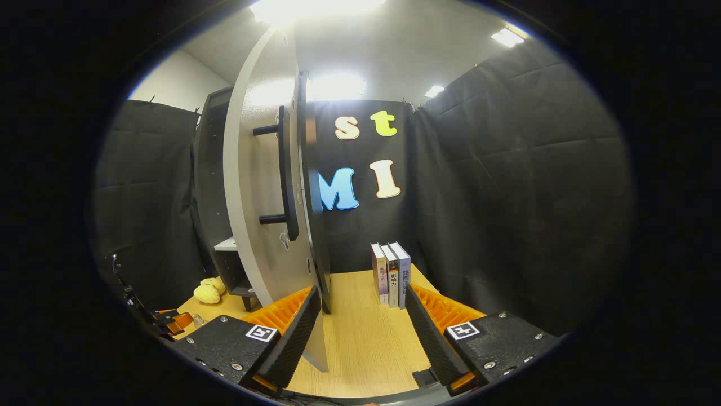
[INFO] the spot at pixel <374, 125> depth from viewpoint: 41.9 centimetres.
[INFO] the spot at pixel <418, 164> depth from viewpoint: 39.7 centimetres.
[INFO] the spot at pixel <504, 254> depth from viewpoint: 20.6 centimetres.
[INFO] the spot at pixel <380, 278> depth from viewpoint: 19.9 centimetres.
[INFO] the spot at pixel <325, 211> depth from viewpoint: 39.8 centimetres.
